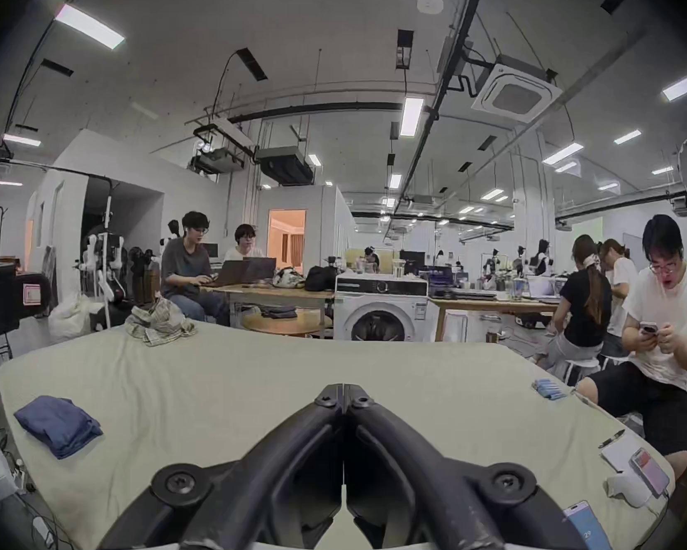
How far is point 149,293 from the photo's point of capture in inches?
143.48

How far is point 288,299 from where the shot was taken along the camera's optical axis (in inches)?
58.80

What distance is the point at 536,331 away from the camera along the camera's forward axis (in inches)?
118.78

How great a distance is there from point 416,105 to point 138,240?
19.724 feet

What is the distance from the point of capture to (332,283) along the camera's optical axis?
1575 mm

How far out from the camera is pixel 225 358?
76.0 centimetres

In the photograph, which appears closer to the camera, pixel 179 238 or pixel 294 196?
pixel 179 238

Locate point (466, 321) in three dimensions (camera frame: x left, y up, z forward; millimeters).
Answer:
(-1339, -498, 2321)

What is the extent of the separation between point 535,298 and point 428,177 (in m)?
7.964

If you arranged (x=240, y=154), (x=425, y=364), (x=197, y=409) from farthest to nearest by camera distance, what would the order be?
(x=240, y=154)
(x=425, y=364)
(x=197, y=409)

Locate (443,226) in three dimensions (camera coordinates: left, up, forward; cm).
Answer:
(-354.6, 174.5, 783.0)

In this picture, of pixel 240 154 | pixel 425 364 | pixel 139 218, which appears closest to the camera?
pixel 425 364

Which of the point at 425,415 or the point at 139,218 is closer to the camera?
the point at 425,415

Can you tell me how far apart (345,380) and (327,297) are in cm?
79.6

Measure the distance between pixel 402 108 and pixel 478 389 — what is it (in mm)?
4203

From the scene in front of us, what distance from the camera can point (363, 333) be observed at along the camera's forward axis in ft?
4.885

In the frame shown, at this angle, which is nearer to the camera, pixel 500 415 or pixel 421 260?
pixel 500 415

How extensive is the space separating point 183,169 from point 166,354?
554.2 cm

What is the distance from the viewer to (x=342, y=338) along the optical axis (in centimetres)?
148.6

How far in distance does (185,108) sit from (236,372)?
7.574m

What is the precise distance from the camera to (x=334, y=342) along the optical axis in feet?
3.554

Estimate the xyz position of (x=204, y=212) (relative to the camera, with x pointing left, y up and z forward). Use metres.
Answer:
(3.508, 1.600, 5.182)

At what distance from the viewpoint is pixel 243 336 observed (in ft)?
3.434
